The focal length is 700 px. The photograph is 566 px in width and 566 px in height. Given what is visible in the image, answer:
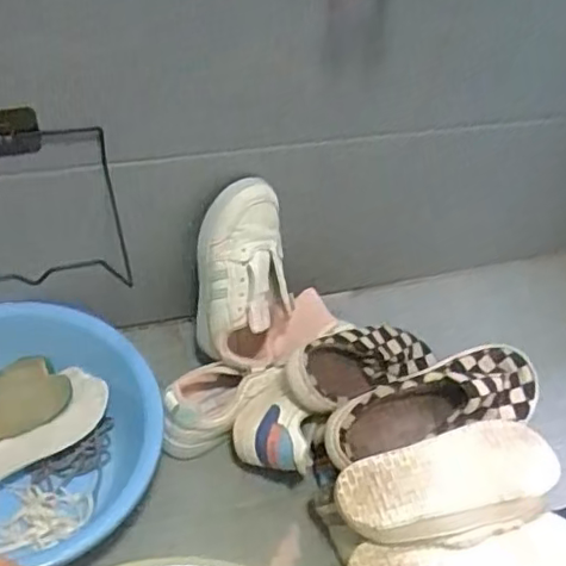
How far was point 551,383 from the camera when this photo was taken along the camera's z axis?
98.3 centimetres

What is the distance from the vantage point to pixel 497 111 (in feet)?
2.919

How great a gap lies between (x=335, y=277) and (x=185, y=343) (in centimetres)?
23.8

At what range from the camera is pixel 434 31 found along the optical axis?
0.768 meters

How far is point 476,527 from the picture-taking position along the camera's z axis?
28.02 inches

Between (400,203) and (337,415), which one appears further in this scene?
(400,203)

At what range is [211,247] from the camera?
82.3 centimetres

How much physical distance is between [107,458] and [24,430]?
0.104 metres

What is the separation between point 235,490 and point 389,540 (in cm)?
20.6

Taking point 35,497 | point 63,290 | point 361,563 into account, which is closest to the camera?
point 361,563

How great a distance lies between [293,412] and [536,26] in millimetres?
523

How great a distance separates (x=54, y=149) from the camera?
71.0 centimetres

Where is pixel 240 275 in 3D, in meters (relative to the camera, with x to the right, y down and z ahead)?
(-0.050, -0.008, 0.810)

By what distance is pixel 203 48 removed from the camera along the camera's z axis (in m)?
0.888

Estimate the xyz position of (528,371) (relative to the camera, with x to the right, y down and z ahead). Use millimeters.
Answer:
(290, 104, 847)

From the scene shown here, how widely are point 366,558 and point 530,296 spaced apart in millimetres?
516

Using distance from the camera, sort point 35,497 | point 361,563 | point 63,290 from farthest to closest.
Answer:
point 63,290, point 35,497, point 361,563

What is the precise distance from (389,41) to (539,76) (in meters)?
0.228

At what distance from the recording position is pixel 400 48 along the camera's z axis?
2.528 feet

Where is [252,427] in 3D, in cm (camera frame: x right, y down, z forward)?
(-3.6, 16.7, 80.9)

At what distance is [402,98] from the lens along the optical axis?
0.813 m

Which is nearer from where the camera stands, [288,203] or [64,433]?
[64,433]

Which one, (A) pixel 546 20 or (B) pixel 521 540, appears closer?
(B) pixel 521 540
